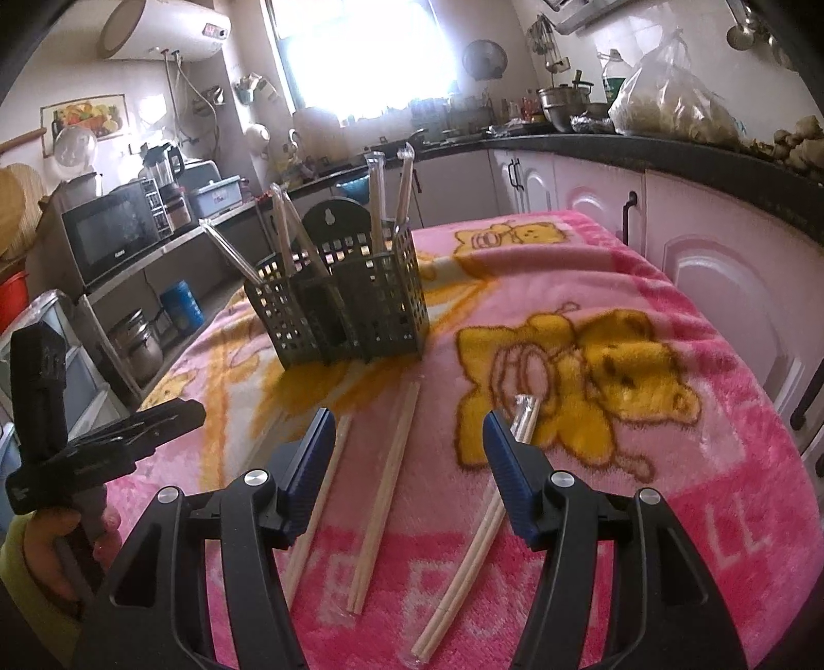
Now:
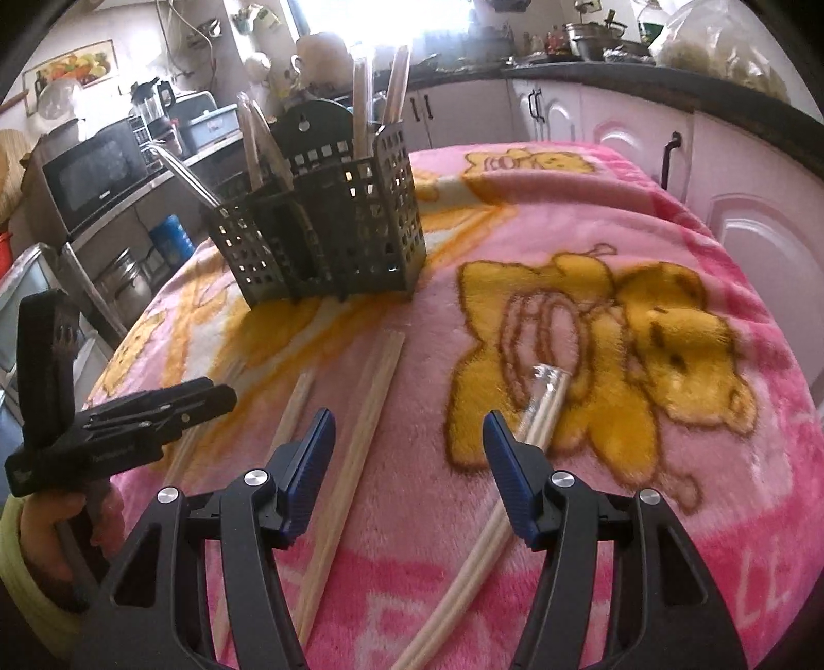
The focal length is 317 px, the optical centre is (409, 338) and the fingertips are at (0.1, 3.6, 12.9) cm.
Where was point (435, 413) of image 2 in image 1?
[448, 434]
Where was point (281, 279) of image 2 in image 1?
[314, 345]
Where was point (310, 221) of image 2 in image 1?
[343, 300]
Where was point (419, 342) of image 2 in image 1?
[431, 389]
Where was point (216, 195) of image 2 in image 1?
[256, 273]
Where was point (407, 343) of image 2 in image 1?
[422, 390]
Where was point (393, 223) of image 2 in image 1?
[408, 302]
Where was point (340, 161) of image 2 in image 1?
[361, 250]
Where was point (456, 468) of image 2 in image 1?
[466, 468]
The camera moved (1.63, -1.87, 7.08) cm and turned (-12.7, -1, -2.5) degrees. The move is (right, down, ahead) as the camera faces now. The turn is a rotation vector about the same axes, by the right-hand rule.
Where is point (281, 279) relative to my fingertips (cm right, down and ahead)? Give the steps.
In image 1: (314, 345)
Lens distortion: too large to triangulate
Depth by eye ≈ 25.8 cm
Right of the camera ≈ -11.2 cm
Down from the camera ≈ -5.2 cm
From the fingertips = (right, down, depth) - fingertips = (-11.2, -5.2, 25.8) - (0.1, 3.6, 12.9) = (-11.3, -8.8, 12.9) cm
Between the fingers? no
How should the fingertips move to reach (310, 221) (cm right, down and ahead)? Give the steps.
In image 1: (343, 300)
Lens distortion: too large to triangulate
Depth by eye ≈ 20.9 cm
Right of the camera ≈ -7.2 cm
Down from the camera ≈ -8.4 cm
From the fingertips = (right, down, depth) - fingertips = (-7.2, -8.4, 20.9) - (0.1, 3.6, 12.9) = (-7.3, -12.0, 8.0) cm
Between the fingers? no
